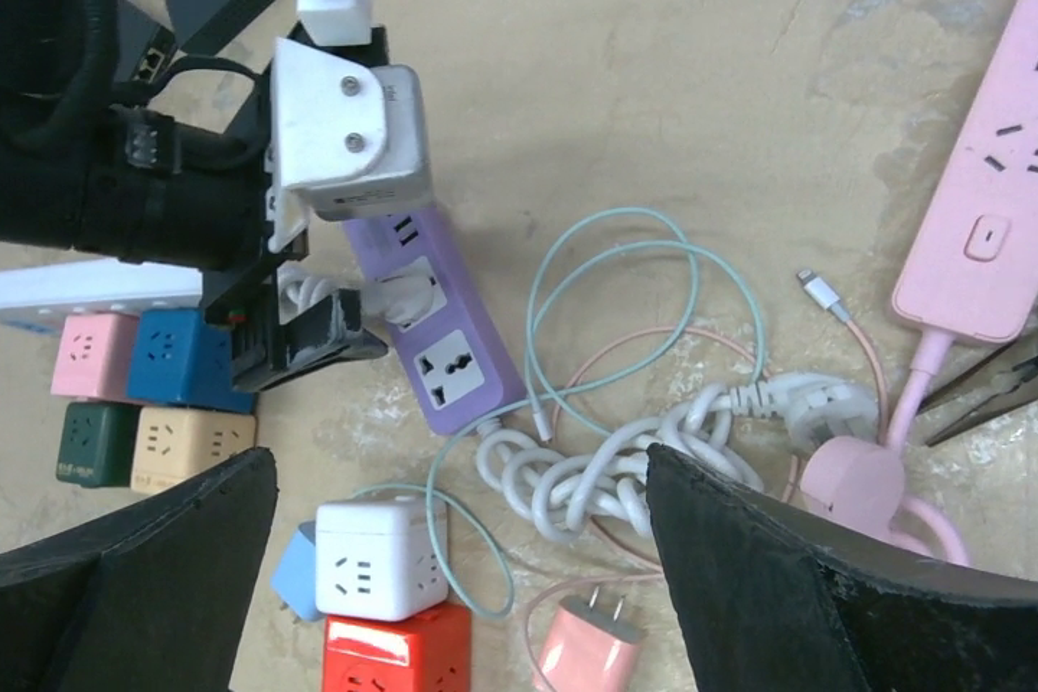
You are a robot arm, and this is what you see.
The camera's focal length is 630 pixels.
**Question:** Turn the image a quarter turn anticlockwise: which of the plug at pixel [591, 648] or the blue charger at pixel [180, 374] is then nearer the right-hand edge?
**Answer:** the plug

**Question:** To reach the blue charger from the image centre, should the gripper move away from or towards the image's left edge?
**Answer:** towards

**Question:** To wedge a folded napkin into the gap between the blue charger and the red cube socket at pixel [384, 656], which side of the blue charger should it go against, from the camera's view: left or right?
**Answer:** right

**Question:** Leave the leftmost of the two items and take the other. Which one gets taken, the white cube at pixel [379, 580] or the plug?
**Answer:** the plug

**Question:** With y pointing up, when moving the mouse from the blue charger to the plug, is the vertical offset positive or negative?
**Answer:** negative

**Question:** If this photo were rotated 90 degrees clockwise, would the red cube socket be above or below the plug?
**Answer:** above

